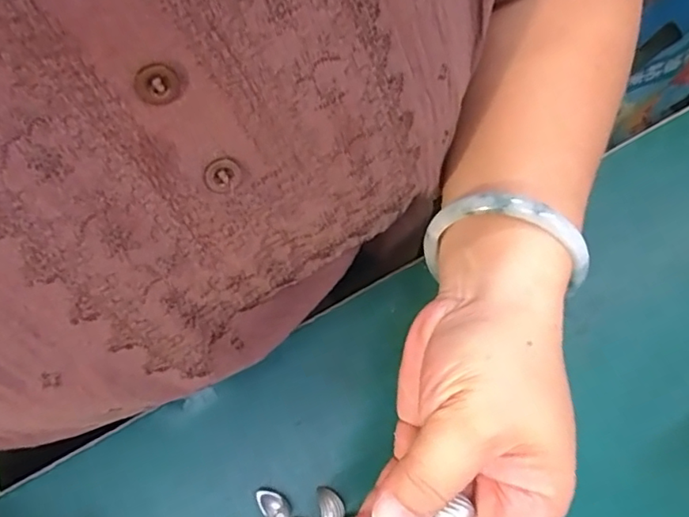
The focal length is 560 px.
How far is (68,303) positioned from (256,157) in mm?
79

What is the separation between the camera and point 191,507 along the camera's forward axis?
29.0 cm

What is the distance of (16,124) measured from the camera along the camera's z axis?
0.161m

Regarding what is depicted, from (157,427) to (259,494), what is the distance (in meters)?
0.066

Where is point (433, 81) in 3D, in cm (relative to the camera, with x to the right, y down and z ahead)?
(3.4, -6.8, 21.8)

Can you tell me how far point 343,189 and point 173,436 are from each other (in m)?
0.175

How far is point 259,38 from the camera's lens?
0.568 feet

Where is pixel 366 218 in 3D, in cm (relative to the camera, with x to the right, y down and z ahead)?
(0.9, -1.7, 23.3)

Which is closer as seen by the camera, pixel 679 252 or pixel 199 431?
pixel 199 431

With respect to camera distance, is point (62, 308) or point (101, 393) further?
point (101, 393)

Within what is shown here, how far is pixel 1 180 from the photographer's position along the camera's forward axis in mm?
164

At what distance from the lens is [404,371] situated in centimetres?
23.4

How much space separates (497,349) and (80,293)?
0.466ft

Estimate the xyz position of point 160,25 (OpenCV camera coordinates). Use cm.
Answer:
(-5.3, -6.7, 16.4)

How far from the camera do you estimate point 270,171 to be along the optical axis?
20.0 cm

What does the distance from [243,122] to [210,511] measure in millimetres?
208

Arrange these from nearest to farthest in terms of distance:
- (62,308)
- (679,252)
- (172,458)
(62,308) < (172,458) < (679,252)

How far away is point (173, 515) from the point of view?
0.289 meters

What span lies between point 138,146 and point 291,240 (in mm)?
65

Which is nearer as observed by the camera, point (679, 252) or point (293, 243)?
point (293, 243)

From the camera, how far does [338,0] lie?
0.178 metres

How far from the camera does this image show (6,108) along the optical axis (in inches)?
6.24

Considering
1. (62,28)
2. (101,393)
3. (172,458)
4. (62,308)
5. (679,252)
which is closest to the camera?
(62,28)
